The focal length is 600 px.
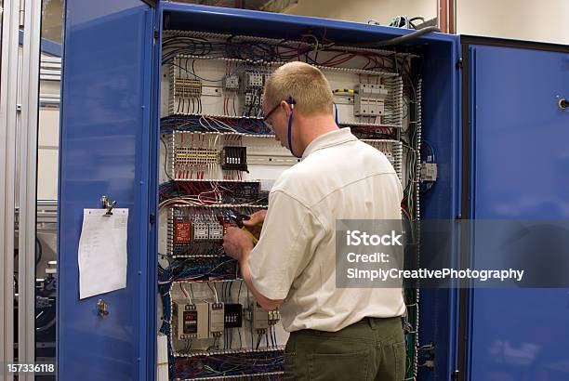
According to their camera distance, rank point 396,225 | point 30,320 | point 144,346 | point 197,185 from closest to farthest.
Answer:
point 30,320, point 396,225, point 144,346, point 197,185

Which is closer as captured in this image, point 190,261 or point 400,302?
point 400,302

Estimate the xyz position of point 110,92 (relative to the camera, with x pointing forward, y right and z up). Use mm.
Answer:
(2016, -586, 330)

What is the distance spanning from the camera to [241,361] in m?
2.91

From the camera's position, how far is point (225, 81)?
2.85 meters

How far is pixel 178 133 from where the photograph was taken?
9.12 feet

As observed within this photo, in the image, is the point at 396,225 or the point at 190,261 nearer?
the point at 396,225

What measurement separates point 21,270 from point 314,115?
92 cm

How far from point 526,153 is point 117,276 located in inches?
77.0

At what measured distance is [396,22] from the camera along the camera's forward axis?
9.74 ft

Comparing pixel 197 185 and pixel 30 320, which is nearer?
pixel 30 320

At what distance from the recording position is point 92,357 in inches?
76.3

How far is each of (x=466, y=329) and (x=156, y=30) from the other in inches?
76.3

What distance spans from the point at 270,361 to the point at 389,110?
1.42 metres

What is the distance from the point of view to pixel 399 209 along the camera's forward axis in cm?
182

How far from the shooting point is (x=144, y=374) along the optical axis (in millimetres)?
2297

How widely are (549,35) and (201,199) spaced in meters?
2.26

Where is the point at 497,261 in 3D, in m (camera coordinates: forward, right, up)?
(2.84, 1.01, -0.34)

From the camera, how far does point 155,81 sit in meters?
2.41

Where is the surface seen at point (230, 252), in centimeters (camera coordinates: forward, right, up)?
(217, -20, -22)

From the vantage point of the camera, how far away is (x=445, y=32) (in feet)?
11.7

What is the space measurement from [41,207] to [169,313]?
1285 millimetres

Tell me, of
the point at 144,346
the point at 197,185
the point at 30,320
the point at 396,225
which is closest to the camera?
the point at 30,320
